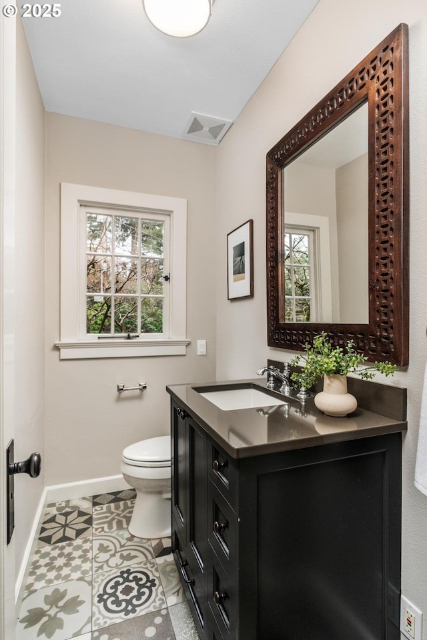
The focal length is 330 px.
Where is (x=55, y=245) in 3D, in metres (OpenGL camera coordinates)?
(-1.10, 0.52, -2.29)

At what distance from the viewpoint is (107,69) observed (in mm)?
1912

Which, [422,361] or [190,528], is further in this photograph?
[190,528]

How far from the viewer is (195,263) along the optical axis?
267 cm

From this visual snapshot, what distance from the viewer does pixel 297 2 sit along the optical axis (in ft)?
4.93

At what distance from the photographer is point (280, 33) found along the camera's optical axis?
1663 millimetres

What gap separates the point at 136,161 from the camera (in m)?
2.49

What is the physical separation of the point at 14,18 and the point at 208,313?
212cm

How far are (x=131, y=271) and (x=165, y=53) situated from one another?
4.50ft

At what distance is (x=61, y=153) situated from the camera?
230 centimetres

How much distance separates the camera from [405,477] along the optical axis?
1.08m

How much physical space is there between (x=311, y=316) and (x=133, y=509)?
1.77 m

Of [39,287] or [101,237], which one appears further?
[101,237]

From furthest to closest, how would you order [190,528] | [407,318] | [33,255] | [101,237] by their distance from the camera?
[101,237] → [33,255] → [190,528] → [407,318]

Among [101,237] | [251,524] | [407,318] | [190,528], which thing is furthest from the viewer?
[101,237]

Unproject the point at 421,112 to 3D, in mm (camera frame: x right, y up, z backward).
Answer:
(657, 655, -1029)

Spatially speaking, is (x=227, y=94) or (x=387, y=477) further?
(x=227, y=94)

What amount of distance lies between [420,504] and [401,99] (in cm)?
130

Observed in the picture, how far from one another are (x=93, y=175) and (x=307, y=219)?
5.41 ft

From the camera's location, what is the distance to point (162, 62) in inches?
73.1

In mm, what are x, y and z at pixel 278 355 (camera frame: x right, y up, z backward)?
(366, -201, -1840)

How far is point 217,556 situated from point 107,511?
4.64ft

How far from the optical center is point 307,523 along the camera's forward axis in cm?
99
